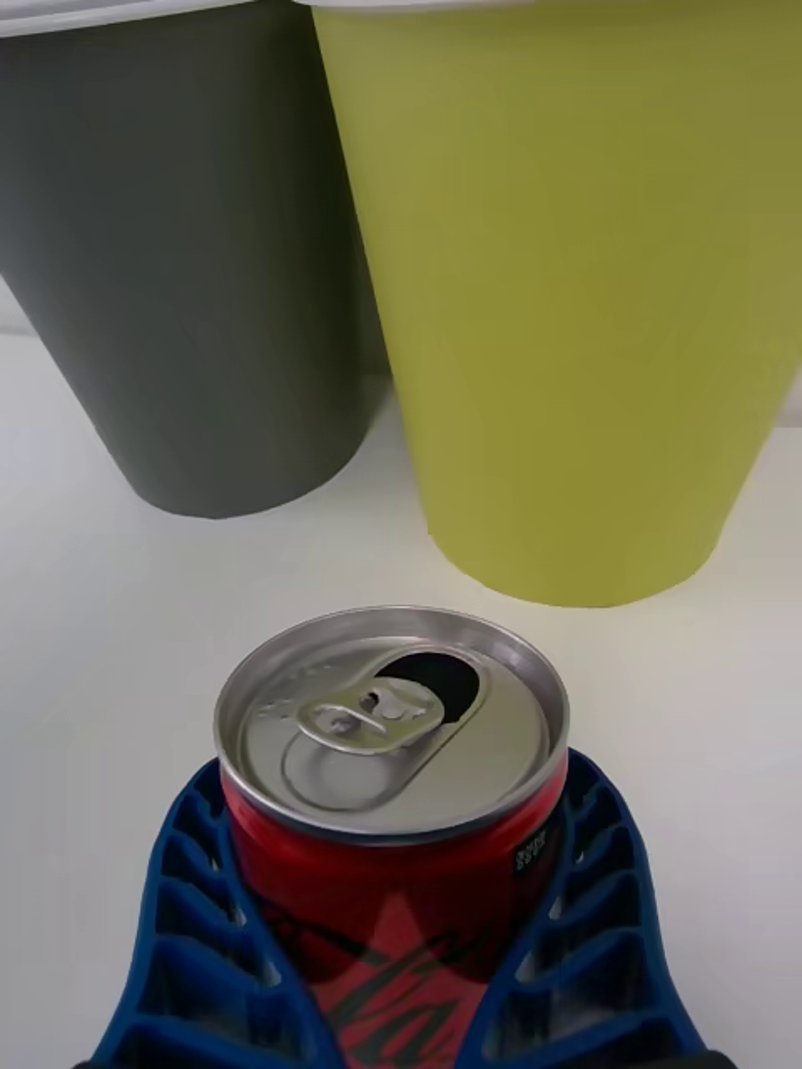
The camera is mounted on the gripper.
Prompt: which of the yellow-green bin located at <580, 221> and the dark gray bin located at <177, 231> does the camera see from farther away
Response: The dark gray bin

